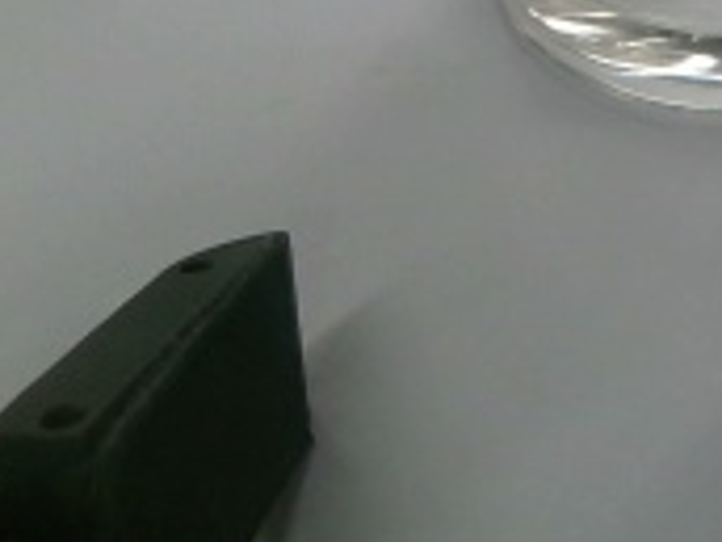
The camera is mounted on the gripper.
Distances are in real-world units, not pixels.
Euclidean point column 606, row 371–point column 90, row 321 - 0.060m
Euclidean point column 23, row 48–point column 598, row 60 - 0.081m
Euclidean point column 400, row 514–point column 153, row 321 - 0.037m
viewer distance to point column 400, row 514 - 0.099m
point column 153, row 321 z distance from camera - 0.076m
depth to point column 606, row 371 - 0.101m
greater camera distance (point column 598, row 60, point column 23, row 48) - point column 23, row 48
